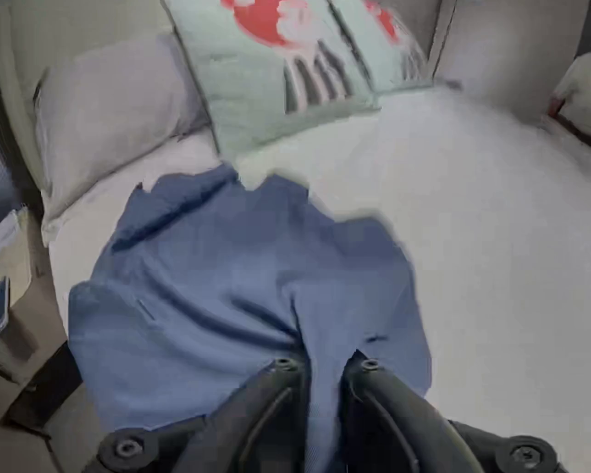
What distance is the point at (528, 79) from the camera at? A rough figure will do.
around 138 cm
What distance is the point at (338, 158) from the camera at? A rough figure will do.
around 42 cm
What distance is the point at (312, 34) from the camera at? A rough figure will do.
around 44 cm
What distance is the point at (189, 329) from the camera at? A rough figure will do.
around 20 cm
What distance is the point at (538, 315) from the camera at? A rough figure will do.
around 21 cm
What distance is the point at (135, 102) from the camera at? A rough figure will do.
around 38 cm
